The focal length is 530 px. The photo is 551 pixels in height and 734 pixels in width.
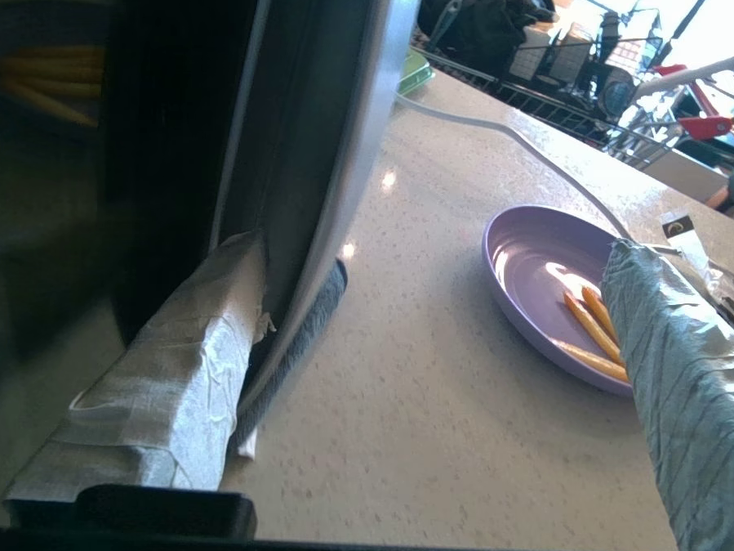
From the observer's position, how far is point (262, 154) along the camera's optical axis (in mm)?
128

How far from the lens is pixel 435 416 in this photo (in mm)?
293

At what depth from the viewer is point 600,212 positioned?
1.860 ft

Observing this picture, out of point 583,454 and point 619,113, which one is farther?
point 619,113

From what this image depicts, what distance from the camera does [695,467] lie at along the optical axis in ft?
0.282

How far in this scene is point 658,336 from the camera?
0.103 metres

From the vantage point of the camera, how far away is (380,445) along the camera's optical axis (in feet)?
0.881

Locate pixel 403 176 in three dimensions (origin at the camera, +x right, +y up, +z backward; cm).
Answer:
(3.3, 8.8, -46.7)

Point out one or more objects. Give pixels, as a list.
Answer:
- thin cable (560, 172)
- curved silver handle (367, 147)

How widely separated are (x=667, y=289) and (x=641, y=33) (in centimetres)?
125.1

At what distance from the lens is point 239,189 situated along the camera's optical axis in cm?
13.3

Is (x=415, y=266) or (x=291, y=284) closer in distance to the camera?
(x=291, y=284)

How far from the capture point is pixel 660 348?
0.102 meters

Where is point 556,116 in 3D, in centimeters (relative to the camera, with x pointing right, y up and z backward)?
(40.9, 34.4, -112.2)

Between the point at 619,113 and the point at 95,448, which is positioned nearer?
the point at 95,448

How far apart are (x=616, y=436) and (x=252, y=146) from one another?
1.016 feet

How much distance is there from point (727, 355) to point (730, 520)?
29 millimetres

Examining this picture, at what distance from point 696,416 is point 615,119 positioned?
3.805ft
